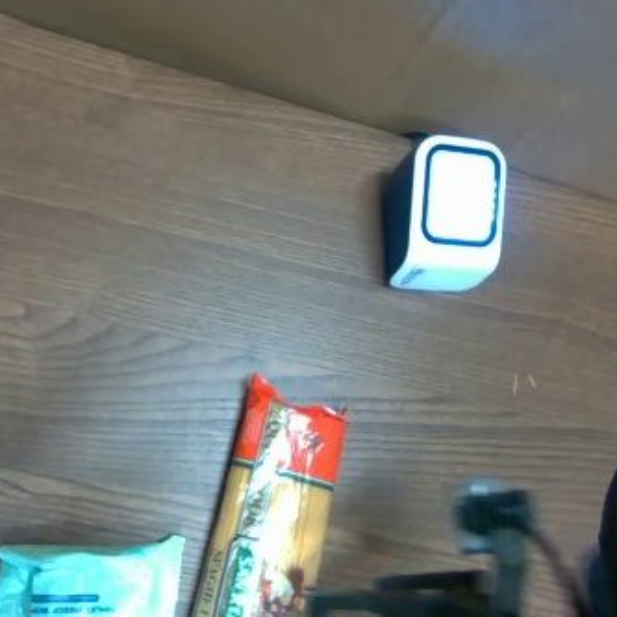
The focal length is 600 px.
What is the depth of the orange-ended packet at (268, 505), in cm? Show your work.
Real size ~ 8.1 cm
Edges: (223, 494), (326, 520)
Apparent size = sqrt((326 - 223)**2 + (520 - 494)**2) = 106 px
Depth = focal length * real size / apparent size = 600 * 8.1 / 106 = 45.8 cm
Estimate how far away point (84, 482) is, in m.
0.450
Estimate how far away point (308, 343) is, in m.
0.527
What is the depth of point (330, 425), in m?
0.478
